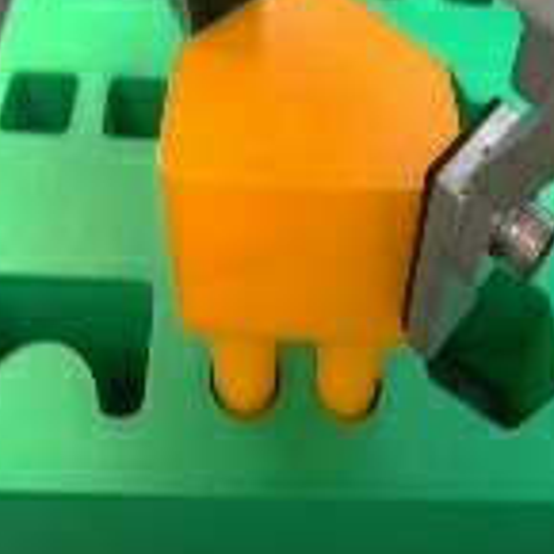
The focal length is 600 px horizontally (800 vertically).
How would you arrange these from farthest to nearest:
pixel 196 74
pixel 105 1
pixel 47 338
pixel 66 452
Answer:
pixel 105 1, pixel 47 338, pixel 66 452, pixel 196 74

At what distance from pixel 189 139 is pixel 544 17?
0.229ft

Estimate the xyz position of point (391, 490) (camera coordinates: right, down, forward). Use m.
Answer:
(0.033, 0.047, 0.170)

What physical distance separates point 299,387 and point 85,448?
6.4 cm

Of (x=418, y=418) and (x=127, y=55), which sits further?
(x=127, y=55)

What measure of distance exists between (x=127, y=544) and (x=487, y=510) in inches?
4.44

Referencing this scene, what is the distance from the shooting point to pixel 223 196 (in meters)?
0.115

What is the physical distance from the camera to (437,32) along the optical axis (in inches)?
10.67

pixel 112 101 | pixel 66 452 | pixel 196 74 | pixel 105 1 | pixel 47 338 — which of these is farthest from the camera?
pixel 105 1

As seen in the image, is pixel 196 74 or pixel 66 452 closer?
pixel 196 74

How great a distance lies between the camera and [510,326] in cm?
22.2

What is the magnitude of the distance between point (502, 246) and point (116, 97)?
0.188m

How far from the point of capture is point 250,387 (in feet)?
0.565

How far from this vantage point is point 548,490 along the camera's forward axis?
17.2 centimetres

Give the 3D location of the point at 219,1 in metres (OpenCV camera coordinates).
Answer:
(-0.013, -0.047, 0.137)

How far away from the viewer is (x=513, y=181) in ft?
0.302

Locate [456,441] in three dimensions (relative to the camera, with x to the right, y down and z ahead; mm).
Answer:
(55, 38, 178)

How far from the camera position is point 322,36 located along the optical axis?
0.444 feet

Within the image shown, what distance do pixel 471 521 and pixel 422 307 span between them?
8.9 centimetres

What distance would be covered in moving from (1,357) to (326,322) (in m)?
0.138

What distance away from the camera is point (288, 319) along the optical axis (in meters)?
0.134

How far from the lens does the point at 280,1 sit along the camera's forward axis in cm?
14.3

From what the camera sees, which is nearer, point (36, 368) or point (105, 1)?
point (36, 368)
